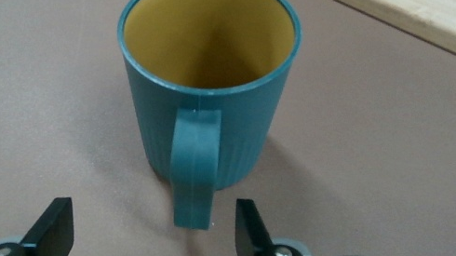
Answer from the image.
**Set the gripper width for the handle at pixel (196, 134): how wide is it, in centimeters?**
1.8 centimeters

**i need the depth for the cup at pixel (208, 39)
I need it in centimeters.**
21.9 centimeters

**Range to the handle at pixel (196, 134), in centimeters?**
13.8 centimeters

